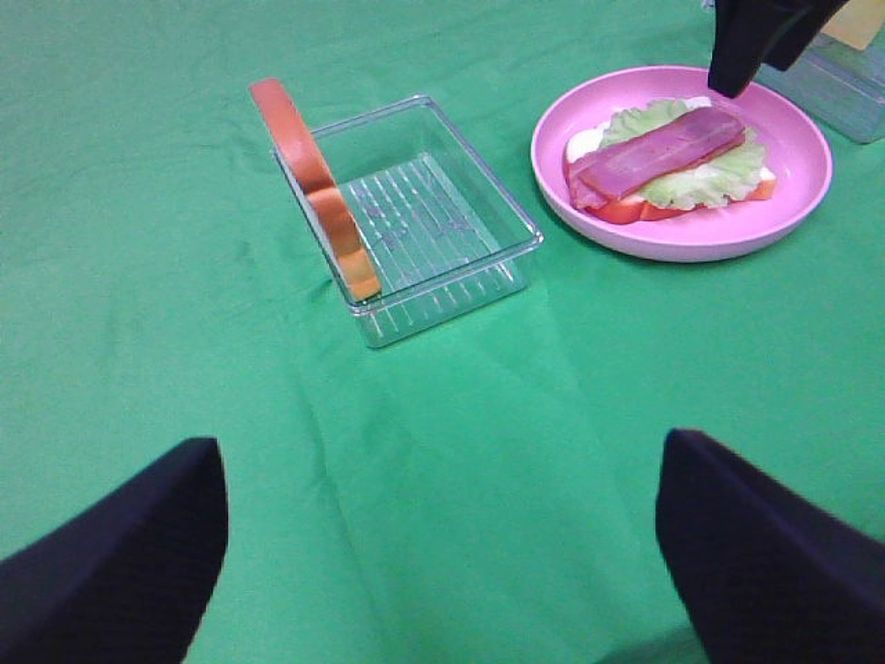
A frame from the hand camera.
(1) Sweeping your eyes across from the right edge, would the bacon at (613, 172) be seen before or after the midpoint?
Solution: before
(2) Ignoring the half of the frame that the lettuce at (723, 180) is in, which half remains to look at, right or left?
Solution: left
